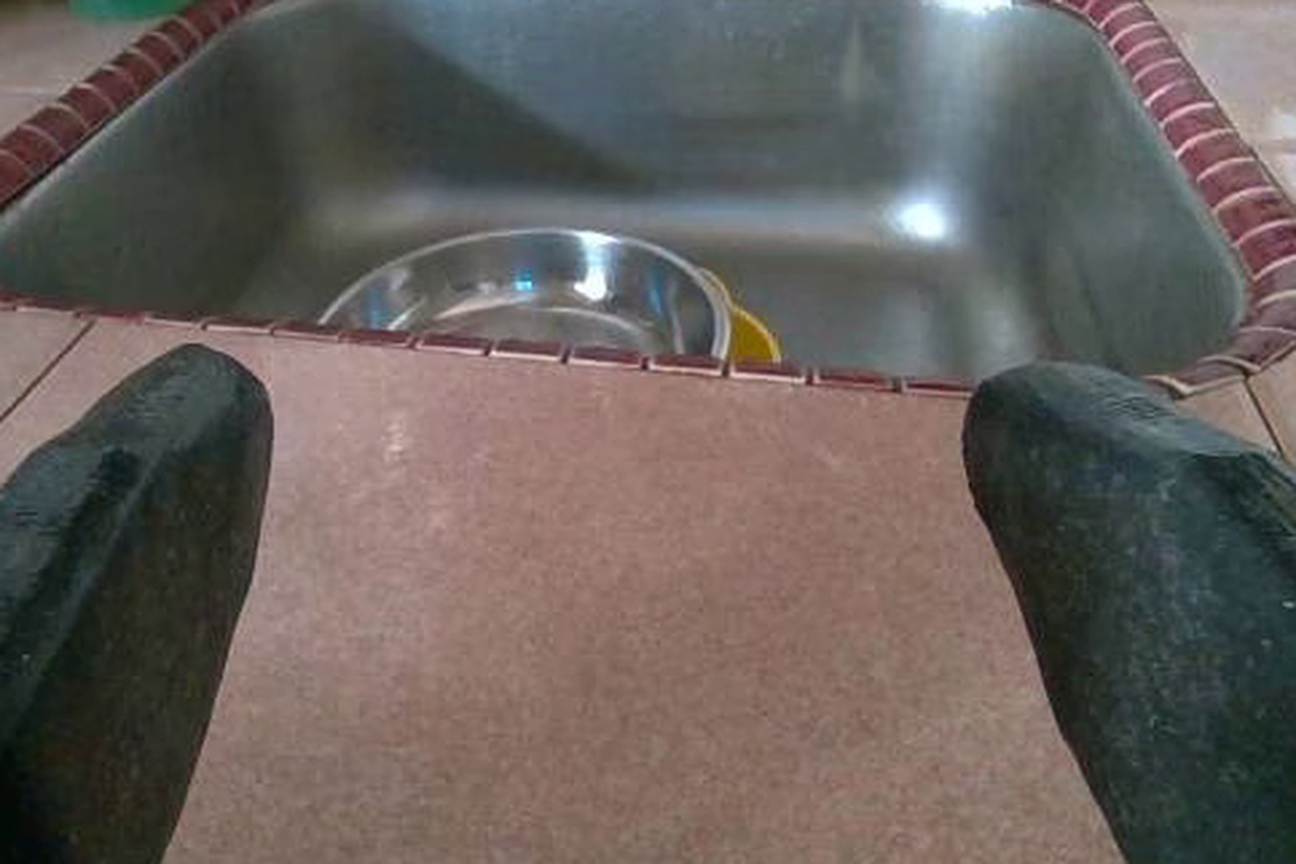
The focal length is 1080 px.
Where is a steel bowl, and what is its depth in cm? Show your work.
Position in the image: (527, 285)
Endpoints: (371, 271), (731, 307)
Apparent size = √((731 − 371)² + (307 − 271)²) = 362 px
True size ≈ 15.7 cm
Depth = focal length × true size ÷ apparent size = 1080 × 15.7 ÷ 362 = 46.8 cm
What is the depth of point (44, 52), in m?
0.48
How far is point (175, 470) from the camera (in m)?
0.08
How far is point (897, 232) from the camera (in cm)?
56.7
